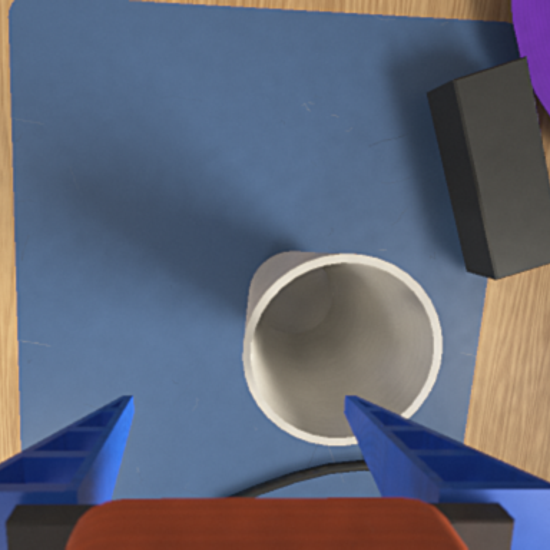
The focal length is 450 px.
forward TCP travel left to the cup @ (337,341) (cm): 9
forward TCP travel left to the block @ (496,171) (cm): 9
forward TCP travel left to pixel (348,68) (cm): 12
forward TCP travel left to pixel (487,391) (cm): 12
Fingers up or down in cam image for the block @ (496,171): up
